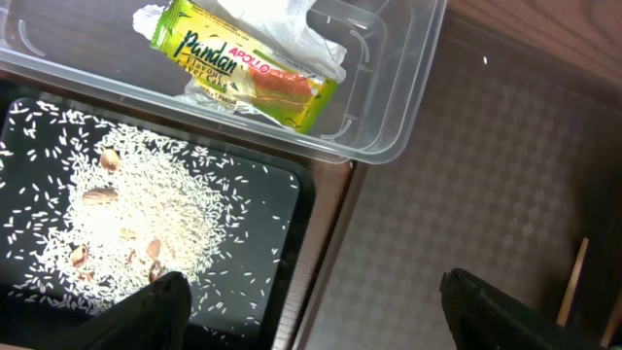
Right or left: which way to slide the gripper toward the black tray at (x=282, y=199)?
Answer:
Left
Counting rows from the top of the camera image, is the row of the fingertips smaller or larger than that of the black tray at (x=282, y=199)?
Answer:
Larger
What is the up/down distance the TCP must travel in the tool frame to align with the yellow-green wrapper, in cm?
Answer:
Up by 4 centimetres
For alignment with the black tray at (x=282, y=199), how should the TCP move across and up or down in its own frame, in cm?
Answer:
Left by 3 centimetres / down by 7 centimetres
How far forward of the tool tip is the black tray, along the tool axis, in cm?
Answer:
18 centimetres
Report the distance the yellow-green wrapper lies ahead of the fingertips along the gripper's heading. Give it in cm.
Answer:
19 centimetres
